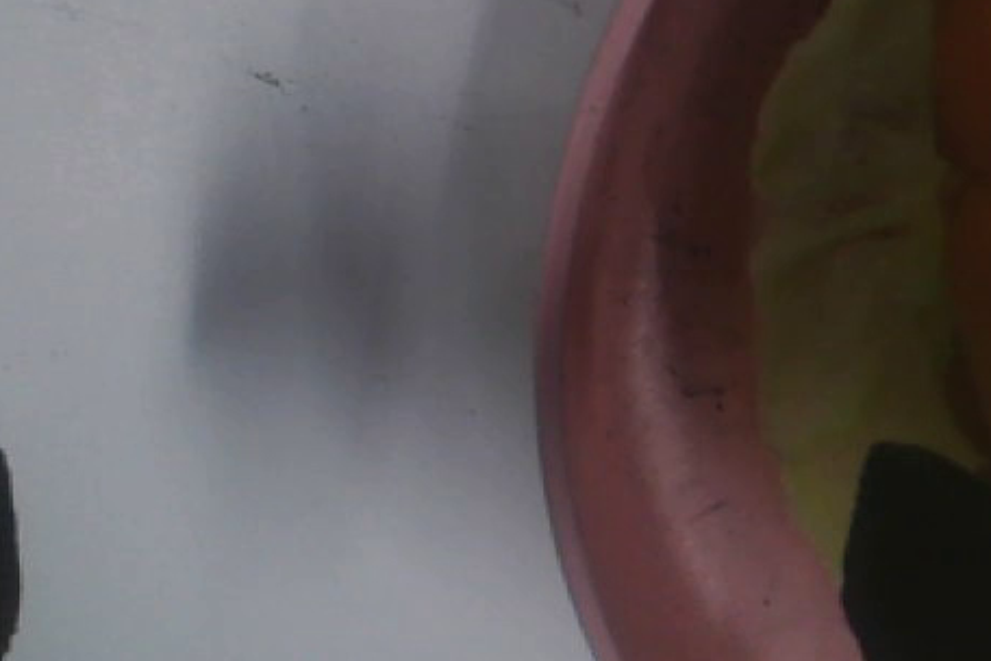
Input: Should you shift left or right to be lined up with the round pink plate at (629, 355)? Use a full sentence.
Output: The round pink plate at (629, 355) lies to the gripper's right.
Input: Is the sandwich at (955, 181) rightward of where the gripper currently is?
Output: yes
